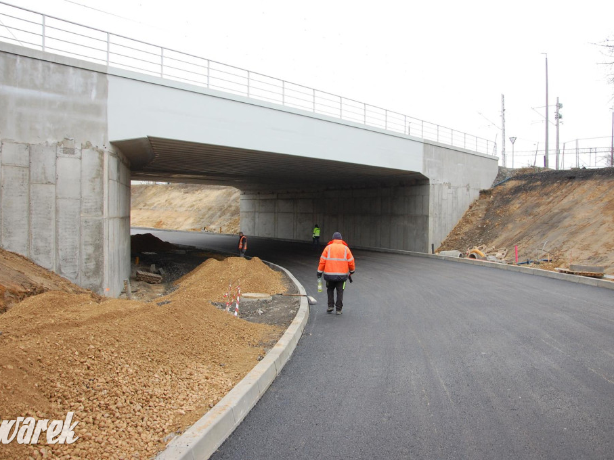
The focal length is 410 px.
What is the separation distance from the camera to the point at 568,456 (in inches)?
133

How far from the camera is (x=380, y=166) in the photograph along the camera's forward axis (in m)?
19.6

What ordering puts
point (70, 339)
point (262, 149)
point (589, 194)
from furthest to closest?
point (589, 194)
point (262, 149)
point (70, 339)

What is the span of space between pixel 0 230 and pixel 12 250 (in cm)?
50

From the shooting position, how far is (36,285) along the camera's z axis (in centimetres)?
791

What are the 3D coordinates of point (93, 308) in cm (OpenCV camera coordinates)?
(-351, 129, 683)

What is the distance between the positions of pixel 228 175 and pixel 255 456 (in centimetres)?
2293

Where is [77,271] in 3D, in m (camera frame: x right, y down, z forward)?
(-5.42, 0.98, 9.80)

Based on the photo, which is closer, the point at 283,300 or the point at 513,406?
the point at 513,406

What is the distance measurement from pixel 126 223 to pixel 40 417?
11.2 meters

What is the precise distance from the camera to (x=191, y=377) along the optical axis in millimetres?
4621

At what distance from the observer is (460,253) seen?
68.0ft

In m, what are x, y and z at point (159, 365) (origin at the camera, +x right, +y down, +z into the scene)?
(-1.66, 1.53, 4.65)

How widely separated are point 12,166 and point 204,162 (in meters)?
10.2

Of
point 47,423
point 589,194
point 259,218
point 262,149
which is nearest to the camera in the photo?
point 47,423

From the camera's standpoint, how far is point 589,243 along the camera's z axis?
54.7 feet

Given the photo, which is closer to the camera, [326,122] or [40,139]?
[40,139]

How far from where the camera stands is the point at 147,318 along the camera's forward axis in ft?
17.8

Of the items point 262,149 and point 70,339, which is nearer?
point 70,339

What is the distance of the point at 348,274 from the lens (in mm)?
8833

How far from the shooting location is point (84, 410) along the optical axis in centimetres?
349

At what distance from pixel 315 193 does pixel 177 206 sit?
35.0 meters

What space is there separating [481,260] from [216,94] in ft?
43.7
